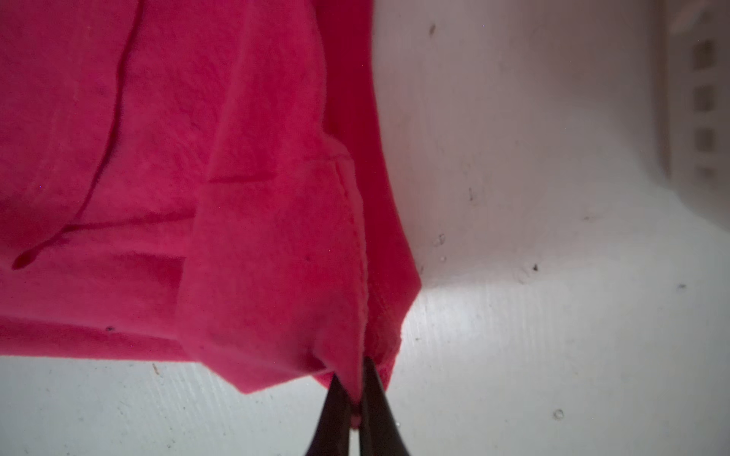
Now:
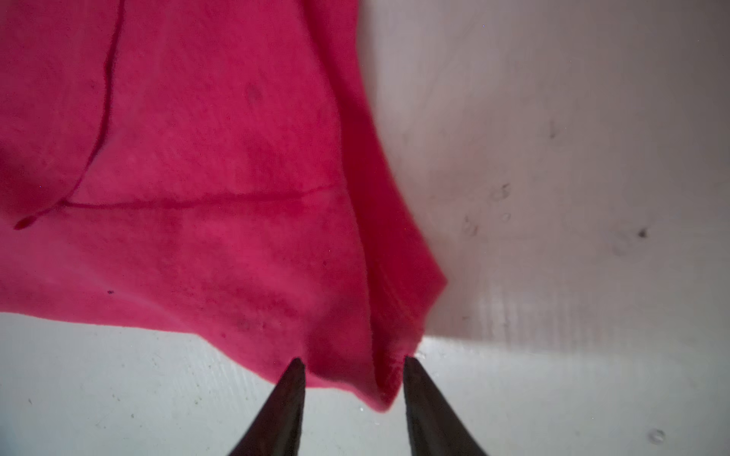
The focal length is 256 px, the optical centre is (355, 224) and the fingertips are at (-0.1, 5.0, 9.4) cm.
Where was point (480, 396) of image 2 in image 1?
[433, 401]
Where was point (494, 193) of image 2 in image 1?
[434, 241]
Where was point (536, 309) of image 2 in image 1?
[471, 327]
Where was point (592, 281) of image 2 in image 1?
[506, 303]
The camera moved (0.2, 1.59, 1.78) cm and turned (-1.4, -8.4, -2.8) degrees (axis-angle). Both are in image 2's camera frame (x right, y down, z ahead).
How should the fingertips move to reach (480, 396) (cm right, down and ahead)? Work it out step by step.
Match in image 1: (433, 401)
Lens distortion: small
Corrected for the turn = (433, 401) rotated by (1.4, 8.4, 2.8) degrees = (465, 406)
Shift in x = 465 − 480 = -15 px
Pixels from centre = 465 − 355 = 110 px
Depth = (focal length × move right − pixels from centre × move ahead) / shift = (256 × 0.2 − 110 × 1.78) / (-15) = (51.2 − 195.8) / (-15) = -144.6 / (-15) = 9.6 cm
Right of the camera ≈ 4.7 cm
Down from the camera ≈ 6.1 cm
Offset = (right, down, depth) − fingertips = (4.7, 6.1, 9.6) − (-0.1, 5.0, 9.4) = (4.8, 1.1, 0.2) cm
Would closing now pinch that exact spot? maybe
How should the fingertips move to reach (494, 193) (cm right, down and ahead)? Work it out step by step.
Match in image 1: (434, 241)
Lens distortion: small, but non-square pixels can throw off triangulation
Depth ≈ 8.6 cm
Right of the camera = (x − centre x) × depth / focal length = (494 − 355) × 8.6 / 256 = 4.7 cm
Down from the camera = (y − centre y) × depth / focal length = (193 − 224) × 8.6 / 256 = -1.0 cm
Offset = (right, down, depth) − fingertips = (4.7, -1.0, 8.6) − (-0.1, 5.0, 9.4) = (4.8, -6.0, -0.8) cm
Would closing now pinch that exact spot? no
